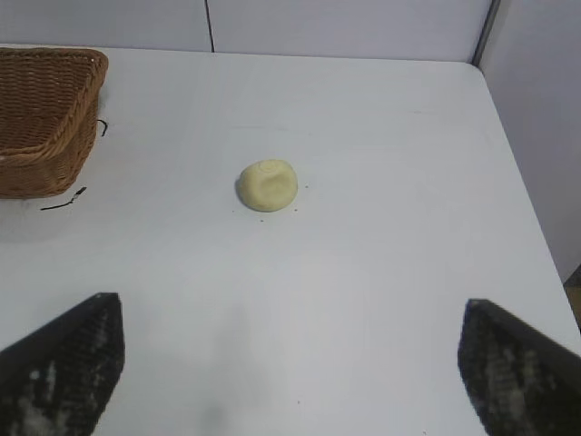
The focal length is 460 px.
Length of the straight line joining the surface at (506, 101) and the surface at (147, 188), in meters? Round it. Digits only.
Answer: 0.49
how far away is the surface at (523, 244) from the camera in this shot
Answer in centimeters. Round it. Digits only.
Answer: 43
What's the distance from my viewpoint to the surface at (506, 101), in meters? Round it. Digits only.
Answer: 0.65
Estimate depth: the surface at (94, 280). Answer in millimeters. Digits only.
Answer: 412
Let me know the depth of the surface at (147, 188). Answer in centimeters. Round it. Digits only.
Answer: 49
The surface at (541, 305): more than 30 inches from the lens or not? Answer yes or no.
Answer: No.
